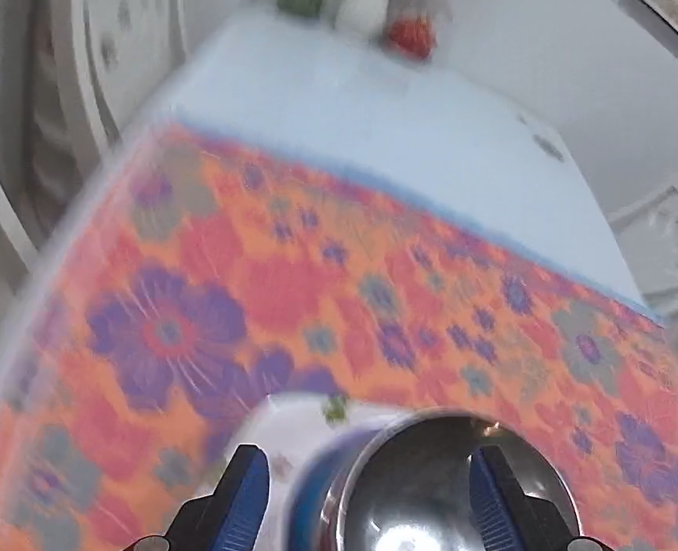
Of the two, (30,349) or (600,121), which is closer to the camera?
(30,349)

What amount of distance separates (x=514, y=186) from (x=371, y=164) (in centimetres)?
28.0

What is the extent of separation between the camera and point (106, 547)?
0.668 feet

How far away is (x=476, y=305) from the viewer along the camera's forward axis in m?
0.47

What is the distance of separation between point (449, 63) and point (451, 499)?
104.3 centimetres

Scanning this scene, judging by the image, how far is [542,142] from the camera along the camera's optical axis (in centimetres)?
96.9

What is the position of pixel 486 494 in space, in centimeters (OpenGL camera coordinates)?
(3.3, -4.8, -9.5)

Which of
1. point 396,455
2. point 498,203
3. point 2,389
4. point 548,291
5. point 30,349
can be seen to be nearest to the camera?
point 396,455

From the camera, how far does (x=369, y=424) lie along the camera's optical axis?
0.28 meters

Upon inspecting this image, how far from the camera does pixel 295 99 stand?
0.61 meters

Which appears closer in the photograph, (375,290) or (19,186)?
(375,290)

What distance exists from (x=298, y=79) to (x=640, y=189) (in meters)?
1.04

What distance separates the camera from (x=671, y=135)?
1044mm

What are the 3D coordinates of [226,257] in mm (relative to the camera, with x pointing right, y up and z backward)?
(-89, 15, -374)

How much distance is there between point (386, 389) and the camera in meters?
0.35

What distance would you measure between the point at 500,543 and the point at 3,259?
1.575ft

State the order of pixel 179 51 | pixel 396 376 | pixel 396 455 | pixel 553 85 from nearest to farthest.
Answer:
pixel 396 455 < pixel 396 376 < pixel 179 51 < pixel 553 85

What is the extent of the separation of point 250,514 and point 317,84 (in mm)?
671

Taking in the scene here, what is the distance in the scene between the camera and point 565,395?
0.43 meters

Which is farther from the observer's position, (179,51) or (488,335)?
(179,51)

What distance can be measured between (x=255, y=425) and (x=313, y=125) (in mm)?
430

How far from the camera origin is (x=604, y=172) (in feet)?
3.79

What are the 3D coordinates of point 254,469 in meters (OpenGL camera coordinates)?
(-0.020, -0.044, -0.102)
